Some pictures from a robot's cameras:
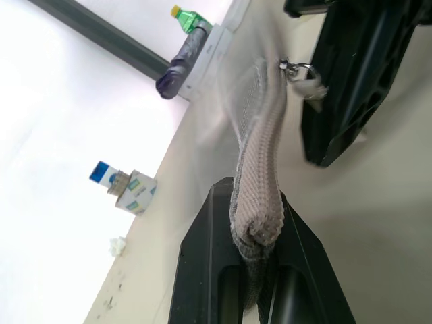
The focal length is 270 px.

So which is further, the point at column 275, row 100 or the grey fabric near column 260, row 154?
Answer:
The point at column 275, row 100.
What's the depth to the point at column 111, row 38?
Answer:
About 88.0 cm.
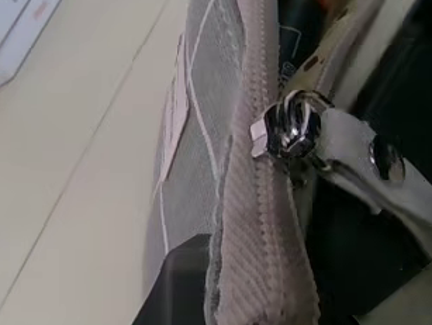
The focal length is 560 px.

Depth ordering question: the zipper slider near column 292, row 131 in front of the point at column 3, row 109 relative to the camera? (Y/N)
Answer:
Y.
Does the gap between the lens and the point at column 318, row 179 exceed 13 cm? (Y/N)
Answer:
N.
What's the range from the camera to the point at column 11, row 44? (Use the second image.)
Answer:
About 54.5 cm.
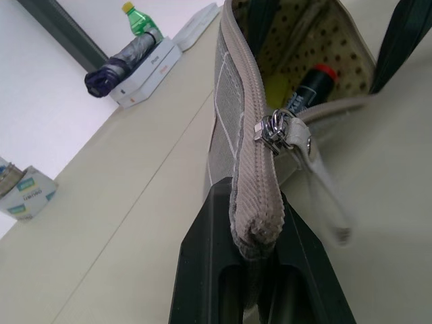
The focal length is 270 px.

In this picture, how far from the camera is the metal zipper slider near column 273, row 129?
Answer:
About 6.9 cm.
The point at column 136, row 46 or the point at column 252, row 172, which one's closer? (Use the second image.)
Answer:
The point at column 252, row 172.
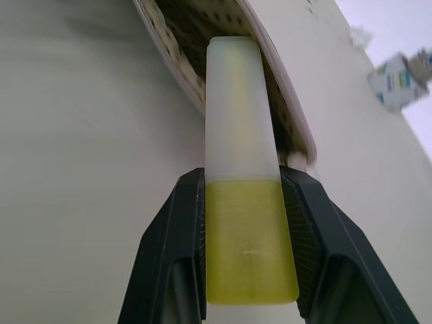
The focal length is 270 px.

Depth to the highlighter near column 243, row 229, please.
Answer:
About 7.4 cm.
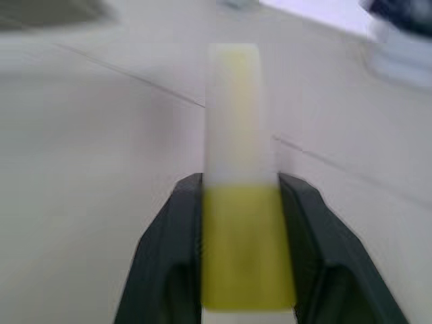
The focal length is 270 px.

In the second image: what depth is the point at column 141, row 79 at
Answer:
About 33.6 cm.
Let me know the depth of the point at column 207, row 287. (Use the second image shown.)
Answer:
About 6.5 cm.
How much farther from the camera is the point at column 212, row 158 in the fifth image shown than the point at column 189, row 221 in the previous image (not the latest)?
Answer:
2.3 cm.
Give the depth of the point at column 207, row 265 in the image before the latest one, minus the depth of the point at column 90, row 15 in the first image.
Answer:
-78.8 cm.
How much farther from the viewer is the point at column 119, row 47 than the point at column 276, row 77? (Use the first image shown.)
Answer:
About 79.3 cm.
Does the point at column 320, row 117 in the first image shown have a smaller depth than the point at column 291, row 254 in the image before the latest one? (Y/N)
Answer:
N.
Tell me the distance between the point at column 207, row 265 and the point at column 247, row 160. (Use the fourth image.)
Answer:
About 3.4 cm.
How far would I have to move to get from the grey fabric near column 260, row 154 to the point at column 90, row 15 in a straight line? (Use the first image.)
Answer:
About 101.7 cm.
